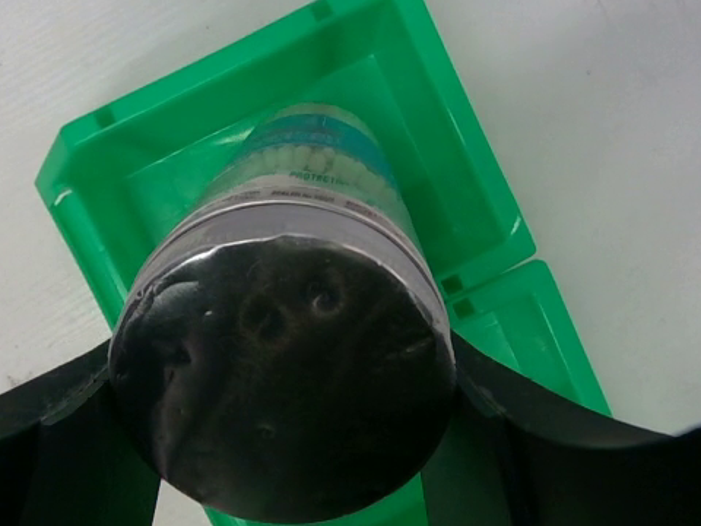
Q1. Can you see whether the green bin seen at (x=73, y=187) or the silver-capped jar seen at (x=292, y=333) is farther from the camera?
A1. That would be the green bin.

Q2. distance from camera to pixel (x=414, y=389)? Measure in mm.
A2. Close to 93 mm.

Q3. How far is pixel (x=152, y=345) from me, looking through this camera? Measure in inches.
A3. It's 3.5 in away.

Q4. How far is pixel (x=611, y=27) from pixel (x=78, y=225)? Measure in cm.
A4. Estimated: 27.0 cm.

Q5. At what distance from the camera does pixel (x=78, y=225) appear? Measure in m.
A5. I'd say 0.241 m.

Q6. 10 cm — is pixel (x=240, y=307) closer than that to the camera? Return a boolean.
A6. true

